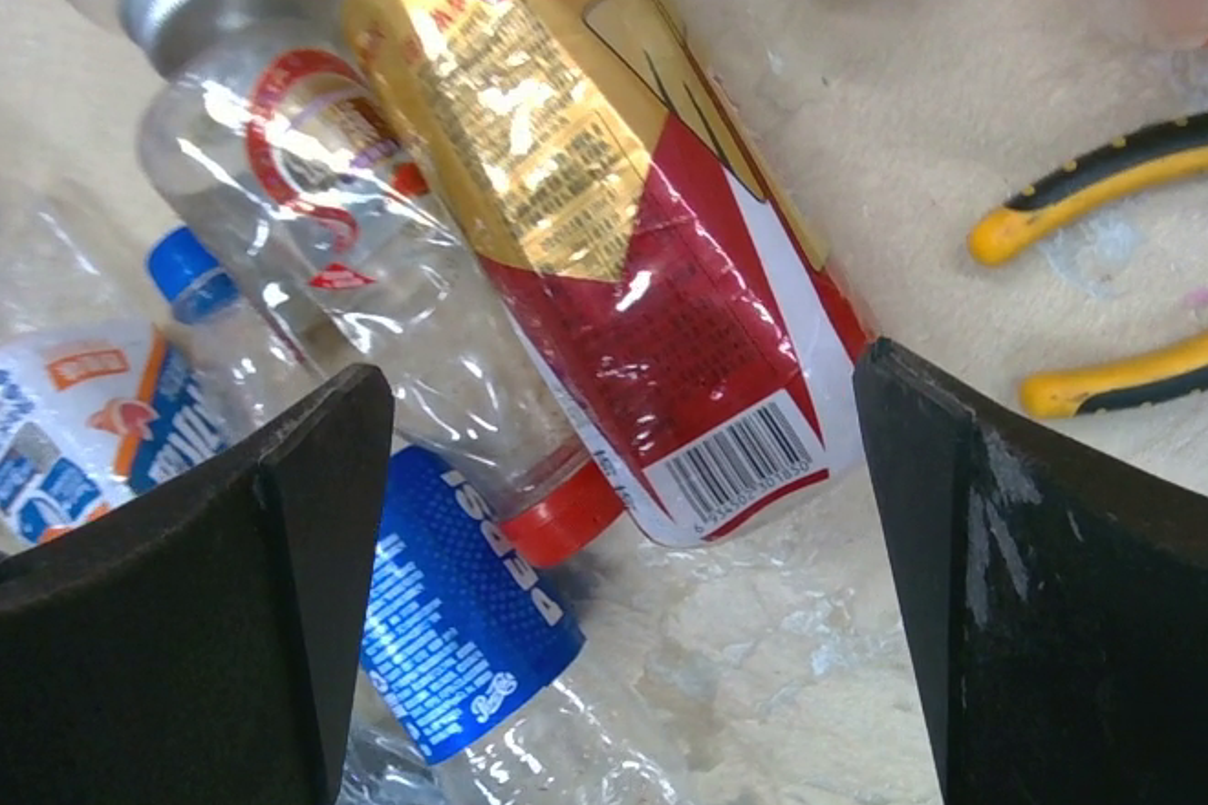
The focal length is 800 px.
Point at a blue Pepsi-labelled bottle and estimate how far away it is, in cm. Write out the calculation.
Pixel: (551, 758)
Edge pixels: (418, 745), (578, 632)
Span in pixels = √((578 − 418)² + (745 − 632)²) = 196 px
Actual span ≈ 5.5 cm
Distance from the camera = focal length × actual span ÷ span in pixels = 800 × 5.5 ÷ 196 = 22.4 cm
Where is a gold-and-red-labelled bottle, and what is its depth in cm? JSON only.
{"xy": [709, 297], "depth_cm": 17.5}
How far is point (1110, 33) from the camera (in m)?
0.190
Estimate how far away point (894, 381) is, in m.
0.106
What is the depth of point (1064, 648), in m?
0.069
